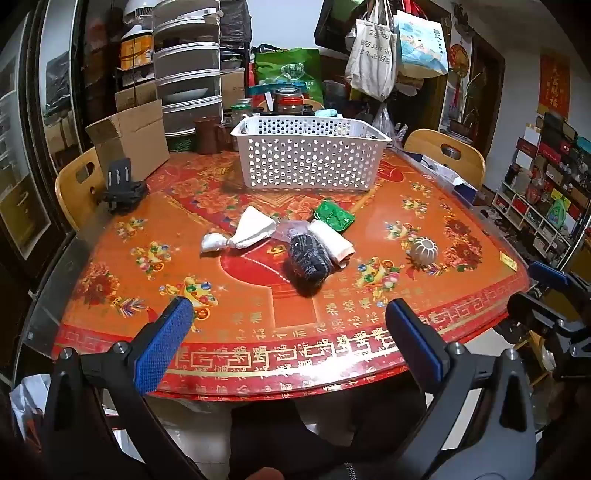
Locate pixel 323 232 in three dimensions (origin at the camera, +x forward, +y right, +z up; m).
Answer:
(0.306, 0.046, -0.001)

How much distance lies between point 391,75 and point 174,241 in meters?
1.065

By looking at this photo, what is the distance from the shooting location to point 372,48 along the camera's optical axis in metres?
0.717

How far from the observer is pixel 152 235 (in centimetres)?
33.9

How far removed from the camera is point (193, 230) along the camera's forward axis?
0.353 m

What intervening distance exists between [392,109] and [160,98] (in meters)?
1.076

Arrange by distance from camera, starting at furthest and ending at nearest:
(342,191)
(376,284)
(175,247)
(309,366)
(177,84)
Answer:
(177,84)
(342,191)
(175,247)
(376,284)
(309,366)

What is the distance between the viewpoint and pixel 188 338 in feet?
0.689

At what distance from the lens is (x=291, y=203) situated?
1.382 ft

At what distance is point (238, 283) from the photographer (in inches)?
10.83

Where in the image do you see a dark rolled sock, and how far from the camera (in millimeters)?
(308, 257), 256 millimeters

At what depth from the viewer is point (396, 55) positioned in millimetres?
698

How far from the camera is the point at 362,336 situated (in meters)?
0.219

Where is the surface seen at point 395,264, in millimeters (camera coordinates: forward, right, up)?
(302, 154, -47)

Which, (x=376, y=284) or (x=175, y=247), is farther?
(x=175, y=247)

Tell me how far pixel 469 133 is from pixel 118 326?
2.636 m

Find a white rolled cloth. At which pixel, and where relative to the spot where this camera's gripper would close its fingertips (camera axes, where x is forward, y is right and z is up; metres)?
(332,240), offset (0.165, 0.057, 0.024)

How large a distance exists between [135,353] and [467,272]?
0.412m

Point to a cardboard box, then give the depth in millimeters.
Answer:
[129, 142], 419 millimeters

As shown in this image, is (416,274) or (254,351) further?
(416,274)

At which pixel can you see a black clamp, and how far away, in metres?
(124,190), 0.379 metres

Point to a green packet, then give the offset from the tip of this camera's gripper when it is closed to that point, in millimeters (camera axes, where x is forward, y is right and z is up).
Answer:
(333, 215), offset (240, 73, 62)

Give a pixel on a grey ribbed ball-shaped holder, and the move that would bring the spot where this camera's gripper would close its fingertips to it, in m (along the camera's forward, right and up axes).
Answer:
(424, 251), offset (0.145, 0.188, 0.007)
